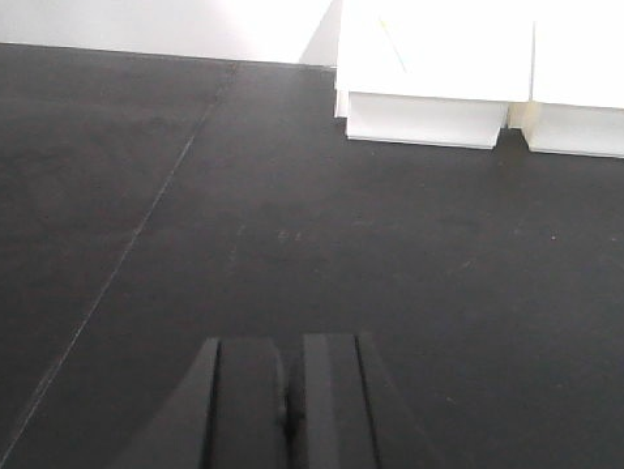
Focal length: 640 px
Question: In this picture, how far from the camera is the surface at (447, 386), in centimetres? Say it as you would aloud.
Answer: thirty-three centimetres

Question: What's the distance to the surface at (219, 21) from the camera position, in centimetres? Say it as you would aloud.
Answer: seventy-four centimetres

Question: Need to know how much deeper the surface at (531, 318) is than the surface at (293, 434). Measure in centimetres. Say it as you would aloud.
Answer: twenty-eight centimetres

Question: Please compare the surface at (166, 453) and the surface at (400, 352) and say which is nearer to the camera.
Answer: the surface at (166, 453)

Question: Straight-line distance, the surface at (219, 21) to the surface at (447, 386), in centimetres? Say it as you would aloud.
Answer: fifty-five centimetres

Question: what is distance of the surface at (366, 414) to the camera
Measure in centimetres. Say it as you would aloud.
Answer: nine centimetres

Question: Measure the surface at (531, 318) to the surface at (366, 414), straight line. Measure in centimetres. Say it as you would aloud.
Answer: thirty-one centimetres

